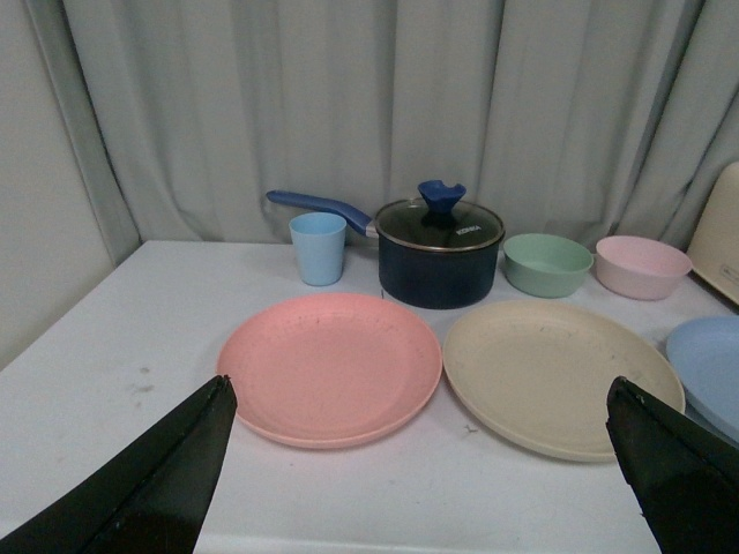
To slip past the beige plate @ column 532, row 366 without contact, should the gripper travel along the right or left part of the frame?
left
Rotating the image by a half turn, which half holds the beige plate @ column 532, row 366, right or left?
left
